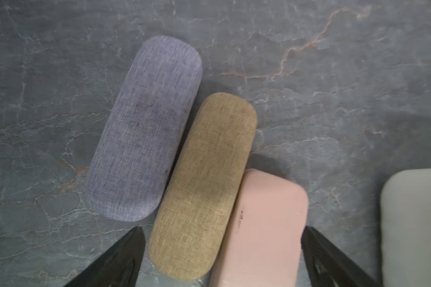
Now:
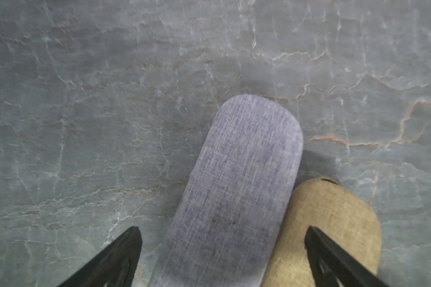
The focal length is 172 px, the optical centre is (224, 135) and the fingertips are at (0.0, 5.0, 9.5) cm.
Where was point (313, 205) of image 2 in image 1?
[211, 103]
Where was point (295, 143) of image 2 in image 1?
[194, 62]
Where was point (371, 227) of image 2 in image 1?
[248, 112]
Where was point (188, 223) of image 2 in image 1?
[120, 109]
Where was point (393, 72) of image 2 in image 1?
[273, 31]
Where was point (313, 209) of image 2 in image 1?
[211, 105]
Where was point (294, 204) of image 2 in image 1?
[201, 106]
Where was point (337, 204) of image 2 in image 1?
[226, 100]
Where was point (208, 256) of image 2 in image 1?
[134, 126]
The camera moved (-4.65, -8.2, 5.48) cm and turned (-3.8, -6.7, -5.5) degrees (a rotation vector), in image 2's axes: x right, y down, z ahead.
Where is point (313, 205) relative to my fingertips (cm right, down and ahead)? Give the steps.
Same point in image 1: (211, 103)
Lens distortion: small
With the camera's turn undone = (211, 103) rotated by (3.8, 6.7, 5.5) degrees = (235, 91)
Shift in y = 91 − 205 = -114 px
Pixels from centre = 91 − 135 = -44 px
Depth = (focal length × move down − pixels from centre × move ahead) ÷ shift = (172 × (-8.2) − (-44) × 5.48) ÷ (-114) = (-1410.4 − (-241.12)) ÷ (-114) = -1169.28 ÷ (-114) = 10.3 cm
Right of the camera ≈ 5.3 cm
Down from the camera ≈ 3.9 cm
Offset = (right, down, depth) − fingertips = (5.3, 3.9, 10.3) − (0.0, 5.0, 9.5) = (5.3, -1.1, 0.8) cm
Would closing now pinch that exact spot? no
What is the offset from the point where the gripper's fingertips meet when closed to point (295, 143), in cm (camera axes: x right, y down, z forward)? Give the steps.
Same point in image 1: (194, 62)
Lens distortion: small, but non-square pixels can throw off triangulation
Depth ≈ 10.7 cm
Right of the camera = (x − centre x) × depth ÷ focal length = (295 − 224) × 10.7 ÷ 172 = 4.4 cm
Down from the camera = (y − centre y) × depth ÷ focal length = (143 − 135) × 10.7 ÷ 172 = 0.5 cm
Offset = (right, down, depth) − fingertips = (4.4, 0.5, 10.7) − (0.0, 5.0, 9.5) = (4.4, -4.5, 1.2) cm
Would closing now pinch that exact spot? no
